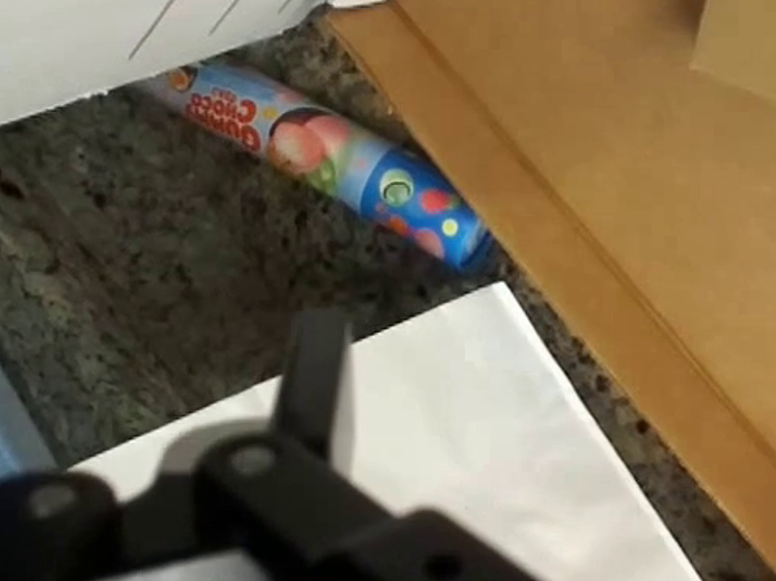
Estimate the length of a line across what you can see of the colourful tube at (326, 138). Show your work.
True span ≈ 3.2 cm
Edges: (303, 180), (340, 115)
Span in pixels = √((340 - 303)² + (180 - 115)²) = 75 px
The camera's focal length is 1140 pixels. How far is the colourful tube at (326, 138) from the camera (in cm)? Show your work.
Depth = focal length × true span / span in pixels = 1140 × 3.2 / 75 = 48.6 cm
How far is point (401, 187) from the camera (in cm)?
47.4
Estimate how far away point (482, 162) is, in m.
0.46
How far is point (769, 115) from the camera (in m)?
0.41
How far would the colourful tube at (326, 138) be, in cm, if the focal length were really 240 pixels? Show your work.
Depth = focal length × true span / span in pixels = 240 × 3.2 / 75 = 10.2 cm
